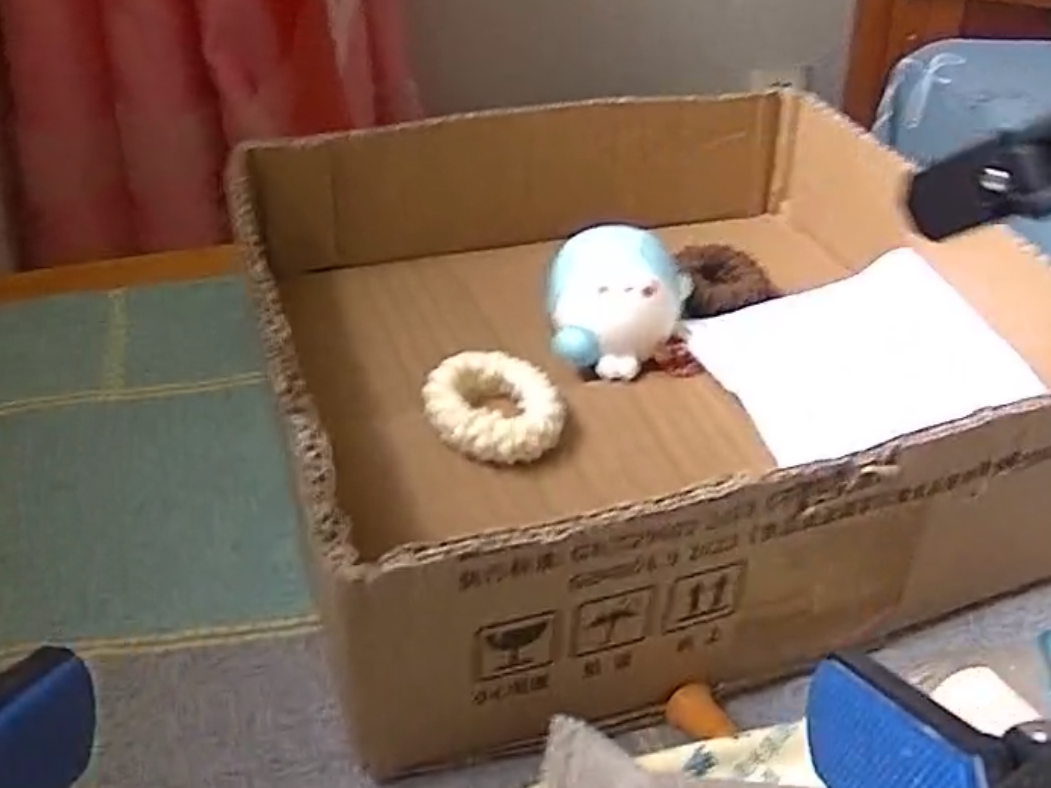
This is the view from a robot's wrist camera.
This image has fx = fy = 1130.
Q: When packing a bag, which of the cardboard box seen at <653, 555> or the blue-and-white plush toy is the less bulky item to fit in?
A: The blue-and-white plush toy.
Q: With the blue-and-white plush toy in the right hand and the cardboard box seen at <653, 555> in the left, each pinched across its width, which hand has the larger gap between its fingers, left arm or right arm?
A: Left arm.
